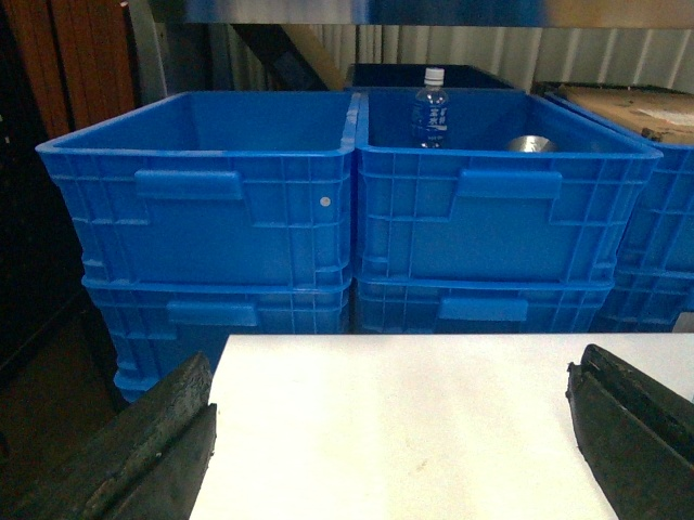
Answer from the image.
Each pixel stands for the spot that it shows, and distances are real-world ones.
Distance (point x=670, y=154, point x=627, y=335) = 8 inches
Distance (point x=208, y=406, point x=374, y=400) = 13 inches
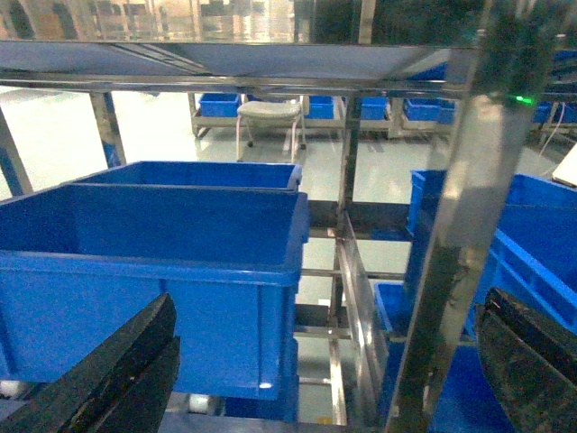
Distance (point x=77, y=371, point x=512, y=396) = 4 inches
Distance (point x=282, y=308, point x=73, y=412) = 12 inches
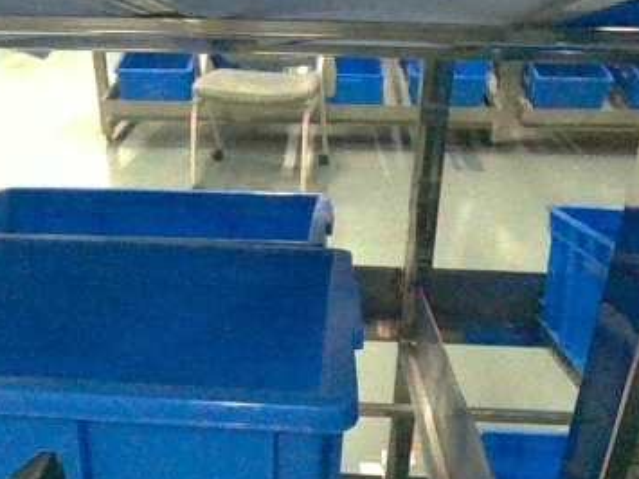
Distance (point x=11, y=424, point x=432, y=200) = 28 inches
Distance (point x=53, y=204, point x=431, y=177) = 20 inches
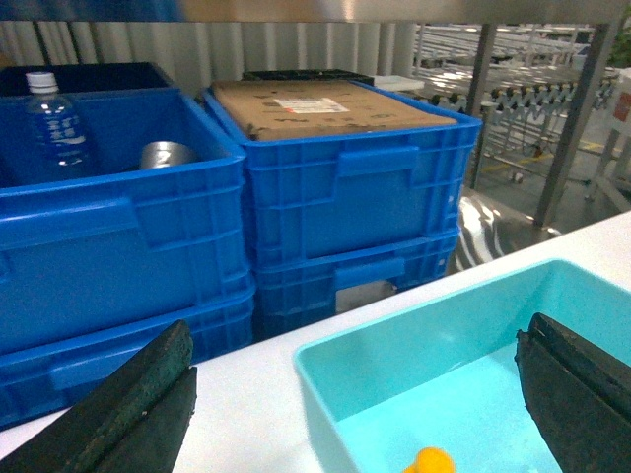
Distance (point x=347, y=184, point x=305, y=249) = 4 inches
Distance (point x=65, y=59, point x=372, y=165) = 60 inches
